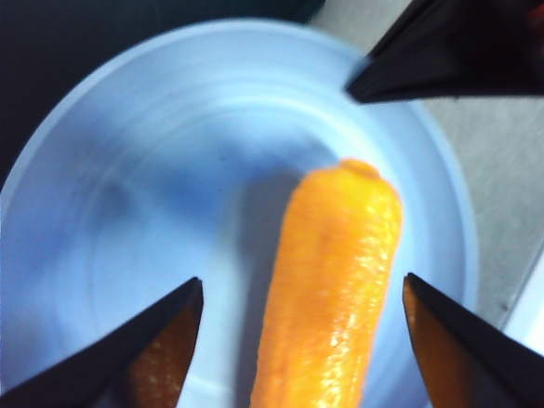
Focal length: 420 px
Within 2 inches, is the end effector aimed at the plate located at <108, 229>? Nope
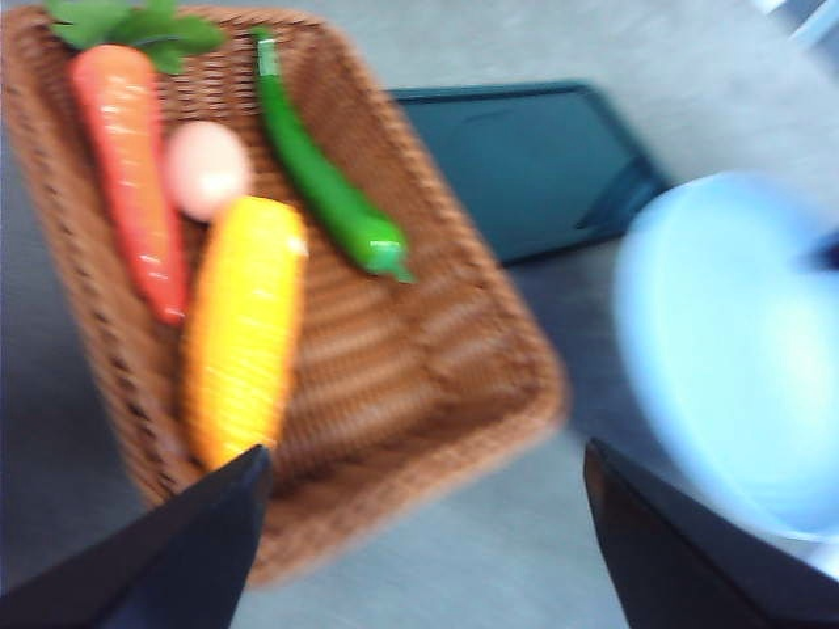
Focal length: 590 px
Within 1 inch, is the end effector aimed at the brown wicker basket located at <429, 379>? Nope
